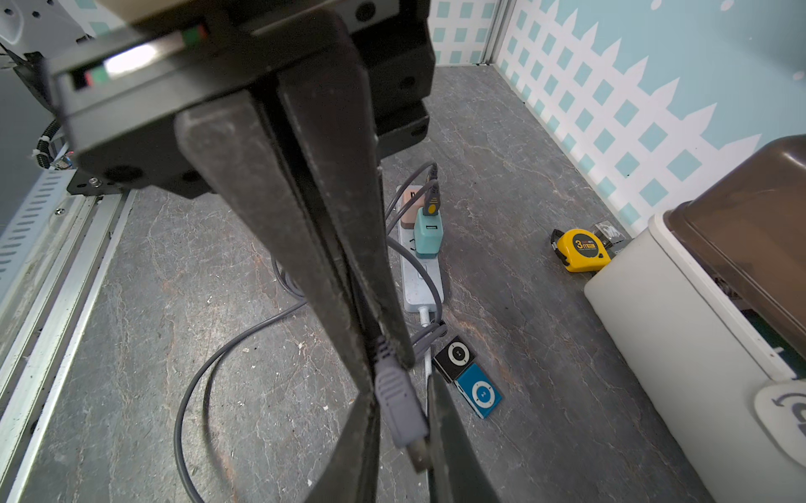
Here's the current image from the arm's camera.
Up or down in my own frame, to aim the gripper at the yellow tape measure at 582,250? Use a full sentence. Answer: In gripper coordinates, pointing straight at the yellow tape measure at 582,250 requires the gripper to move down.
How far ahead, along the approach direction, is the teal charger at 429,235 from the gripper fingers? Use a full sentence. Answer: The along-axis distance from the fingertips to the teal charger at 429,235 works out to 21.9 cm.
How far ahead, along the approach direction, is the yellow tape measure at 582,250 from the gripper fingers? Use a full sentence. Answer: The along-axis distance from the fingertips to the yellow tape measure at 582,250 works out to 27.0 cm.
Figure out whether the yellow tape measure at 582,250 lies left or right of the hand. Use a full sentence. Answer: With respect to the fingers, the yellow tape measure at 582,250 is located on the right.
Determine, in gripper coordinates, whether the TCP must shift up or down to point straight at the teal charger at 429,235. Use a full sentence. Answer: In gripper coordinates, the vertical direction toward the teal charger at 429,235 is down.
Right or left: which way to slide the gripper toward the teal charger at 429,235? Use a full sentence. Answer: In the photo, the teal charger at 429,235 is found to the right of the gripper.
